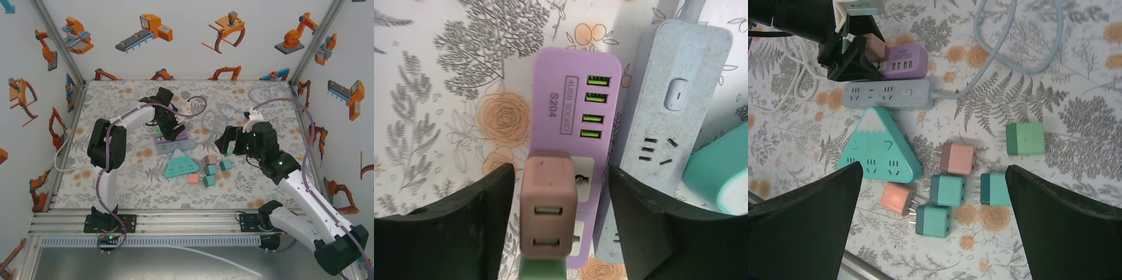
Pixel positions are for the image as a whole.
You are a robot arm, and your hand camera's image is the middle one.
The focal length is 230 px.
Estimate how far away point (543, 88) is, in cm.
12.7
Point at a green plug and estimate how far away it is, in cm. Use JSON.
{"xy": [544, 271], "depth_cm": 11.5}
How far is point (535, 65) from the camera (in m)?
0.123
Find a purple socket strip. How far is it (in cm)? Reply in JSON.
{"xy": [567, 81], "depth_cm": 12.6}
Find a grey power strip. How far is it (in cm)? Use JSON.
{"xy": [672, 99], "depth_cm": 13.2}
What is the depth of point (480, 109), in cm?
16.2
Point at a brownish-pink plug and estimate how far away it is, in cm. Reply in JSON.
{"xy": [548, 204], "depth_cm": 10.0}
